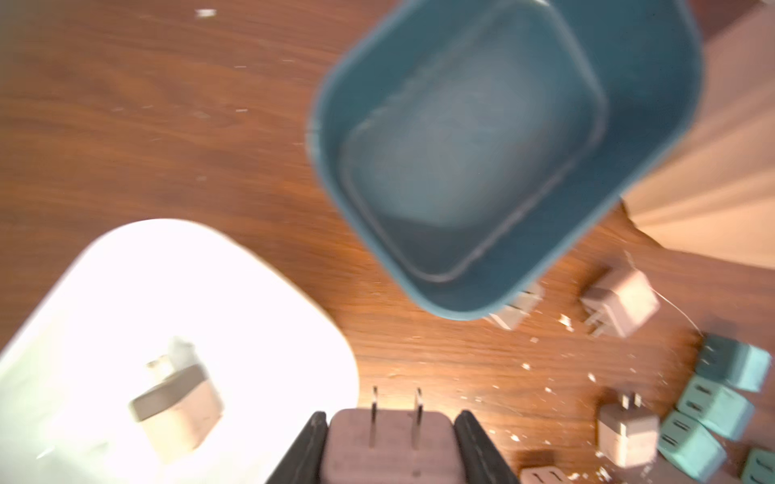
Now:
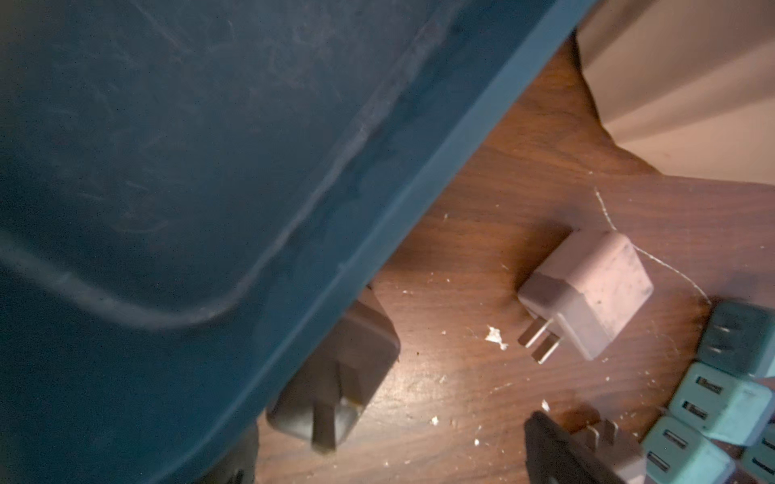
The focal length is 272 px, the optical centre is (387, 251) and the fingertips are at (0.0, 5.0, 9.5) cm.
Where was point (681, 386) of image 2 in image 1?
[684, 392]
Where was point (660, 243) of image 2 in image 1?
[664, 288]
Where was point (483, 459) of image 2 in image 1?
[550, 404]
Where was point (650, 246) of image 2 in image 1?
[658, 288]
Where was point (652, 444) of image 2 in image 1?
[665, 429]
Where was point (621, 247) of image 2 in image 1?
[640, 277]
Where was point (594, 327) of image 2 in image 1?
[624, 316]
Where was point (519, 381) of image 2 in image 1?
[577, 355]
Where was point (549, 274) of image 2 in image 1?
[599, 286]
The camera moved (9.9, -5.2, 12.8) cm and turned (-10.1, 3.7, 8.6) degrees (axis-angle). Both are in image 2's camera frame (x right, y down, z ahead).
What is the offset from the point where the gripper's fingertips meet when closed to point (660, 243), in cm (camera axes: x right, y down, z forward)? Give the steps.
Same point in image 1: (664, 288)
Lens distortion: small, but non-square pixels can throw off triangulation
Depth ≈ 16.4 cm
Right of the camera = (x - centre x) * depth / focal length = (660 - 387) * 16.4 / 272 = 16.5 cm
Down from the camera = (y - centre y) * depth / focal length = (243 - 251) * 16.4 / 272 = -0.5 cm
Offset = (right, down, depth) - fingertips = (16.5, -0.5, 16.4) - (0.0, 5.0, 9.5) = (16.5, -5.5, 6.9) cm
If I closed now, would that point be between the fingertips? no
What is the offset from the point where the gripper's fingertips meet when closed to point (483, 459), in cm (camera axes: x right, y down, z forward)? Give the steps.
Same point in image 1: (550, 404)
Lens distortion: small
Without the rotation = (550, 404) rotated by (10.1, -3.7, -8.6) degrees = (532, 321)
Shift in y = 321 - 459 = -138 px
Pixels from centre = 321 - 251 = 70 px
Depth = (focal length * move down - pixels from centre * move ahead) / shift = (272 * (-5.2) - 70 * 12.8) / (-138) = (-1414.4 - 896) / (-138) = -2310.4 / (-138) = 16.7 cm
Right of the camera ≈ 5.9 cm
Down from the camera ≈ 12.0 cm
Offset = (right, down, depth) - fingertips = (5.9, 12.0, 16.7) - (0.0, 5.0, 9.5) = (5.9, 7.0, 7.2) cm
If I closed now, would that point be between the fingertips? no
